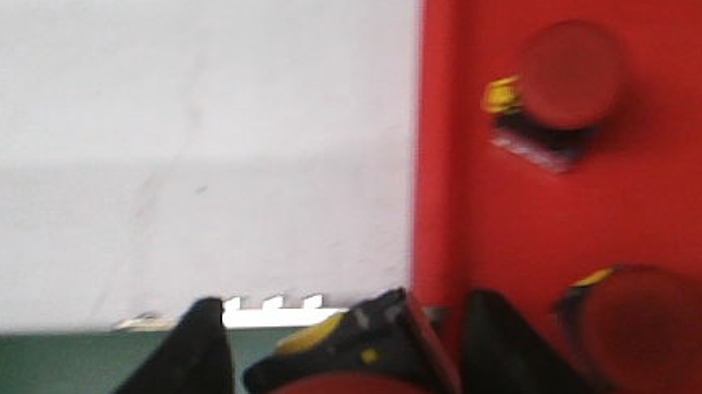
The camera sees the red button at (572, 61) at a depth of 26.8 cm.
The real width of the red button at (572, 61) is roughly 3.4 cm.
